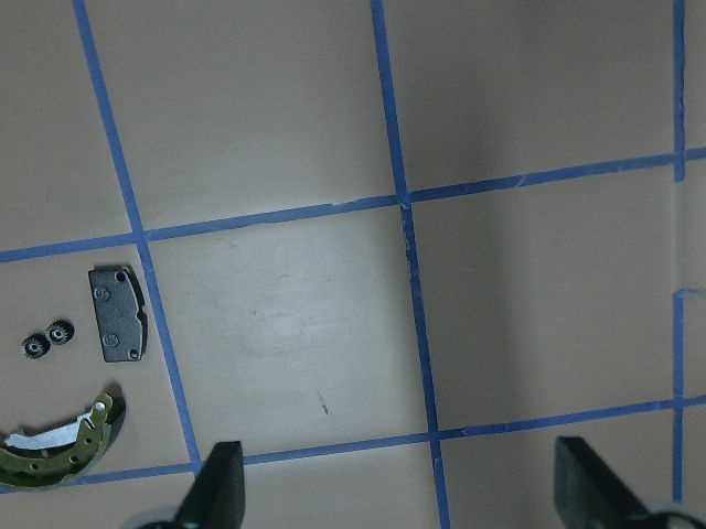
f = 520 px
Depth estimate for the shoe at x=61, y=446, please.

About 49.4 cm from the camera.

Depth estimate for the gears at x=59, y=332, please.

About 47.3 cm from the camera.

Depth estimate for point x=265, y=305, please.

About 47.5 cm from the camera.

